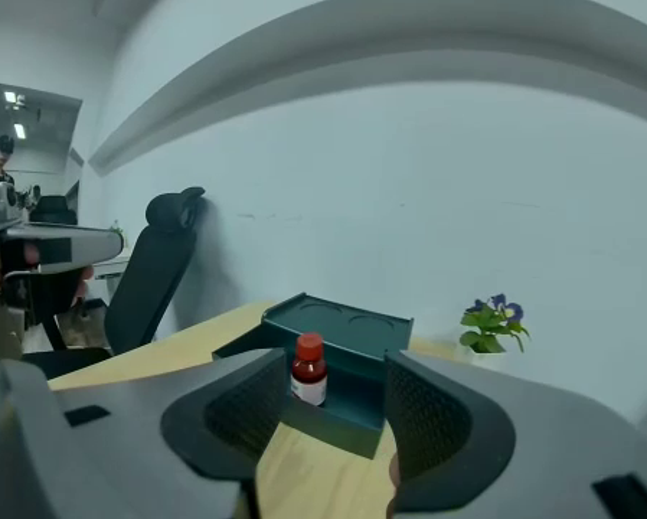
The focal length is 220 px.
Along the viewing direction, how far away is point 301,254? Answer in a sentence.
Measured from the camera, point 301,254 is 0.582 meters away.

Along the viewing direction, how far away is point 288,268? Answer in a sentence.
Measured from the camera, point 288,268 is 0.607 meters away.

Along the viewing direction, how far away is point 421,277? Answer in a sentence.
Measured from the camera, point 421,277 is 0.453 meters away.

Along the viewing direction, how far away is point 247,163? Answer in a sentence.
Measured from the camera, point 247,163 is 0.635 meters away.

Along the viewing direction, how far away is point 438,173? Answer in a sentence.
Measured from the camera, point 438,173 is 0.406 meters away.

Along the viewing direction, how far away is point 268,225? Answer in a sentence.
Measured from the camera, point 268,225 is 0.621 meters away.

